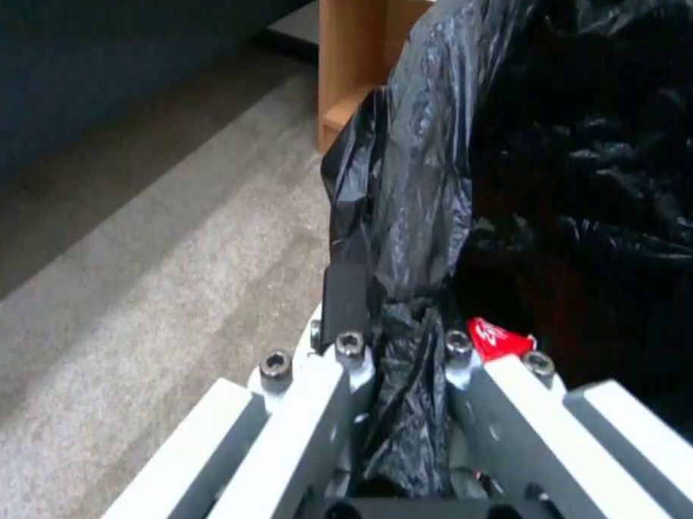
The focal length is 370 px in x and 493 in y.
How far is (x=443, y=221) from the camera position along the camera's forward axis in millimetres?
114

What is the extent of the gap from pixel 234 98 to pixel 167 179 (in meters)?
0.29

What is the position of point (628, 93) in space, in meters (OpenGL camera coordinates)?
(0.128, 0.057, -0.166)

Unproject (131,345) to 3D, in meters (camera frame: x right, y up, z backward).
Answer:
(-0.300, -0.090, -0.512)

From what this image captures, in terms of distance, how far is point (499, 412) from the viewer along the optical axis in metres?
0.08

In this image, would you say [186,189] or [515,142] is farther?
[186,189]

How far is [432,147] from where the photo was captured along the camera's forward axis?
0.383ft

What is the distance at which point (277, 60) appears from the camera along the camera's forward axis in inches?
42.70

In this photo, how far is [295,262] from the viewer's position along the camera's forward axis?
0.62 m

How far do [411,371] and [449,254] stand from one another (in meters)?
0.03

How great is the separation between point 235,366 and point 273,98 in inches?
24.31

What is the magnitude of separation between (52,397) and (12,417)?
0.04m

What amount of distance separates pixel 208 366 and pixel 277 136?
1.550ft

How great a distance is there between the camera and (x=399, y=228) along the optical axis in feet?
0.37

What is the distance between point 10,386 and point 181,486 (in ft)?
1.89

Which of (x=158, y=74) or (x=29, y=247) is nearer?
(x=158, y=74)

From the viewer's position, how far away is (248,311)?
558 millimetres

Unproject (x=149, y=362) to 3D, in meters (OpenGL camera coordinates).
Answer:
(-0.267, -0.105, -0.498)

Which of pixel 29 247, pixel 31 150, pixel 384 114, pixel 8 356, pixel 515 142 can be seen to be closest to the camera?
pixel 384 114

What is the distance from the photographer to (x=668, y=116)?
16.5 cm

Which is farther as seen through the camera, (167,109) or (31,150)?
(167,109)

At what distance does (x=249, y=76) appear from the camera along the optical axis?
1.01 m

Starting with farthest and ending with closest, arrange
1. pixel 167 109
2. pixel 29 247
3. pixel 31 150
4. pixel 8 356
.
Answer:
1. pixel 167 109
2. pixel 29 247
3. pixel 8 356
4. pixel 31 150
